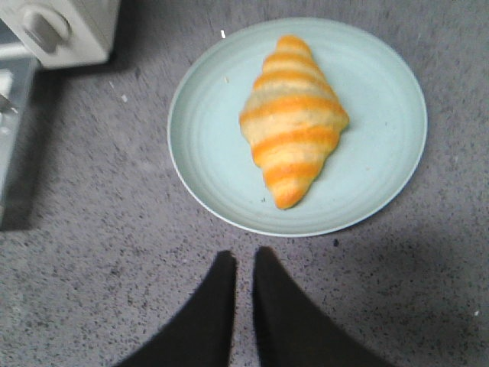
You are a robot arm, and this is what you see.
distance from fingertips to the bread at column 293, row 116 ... 17.2 centimeters.
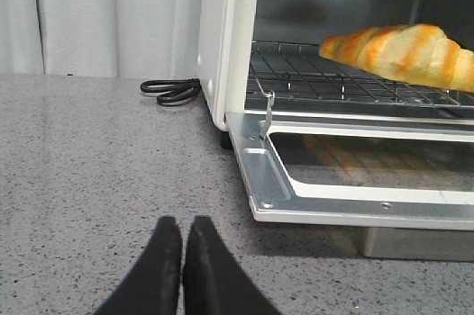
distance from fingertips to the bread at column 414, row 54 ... 35.5 centimeters.
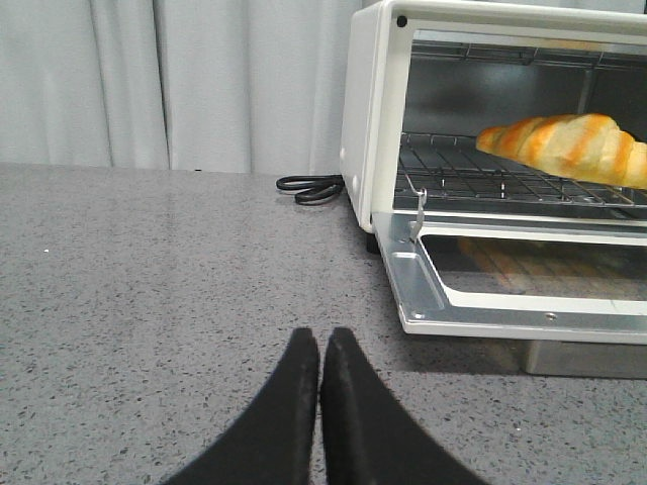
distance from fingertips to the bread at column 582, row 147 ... 35.8 centimeters.
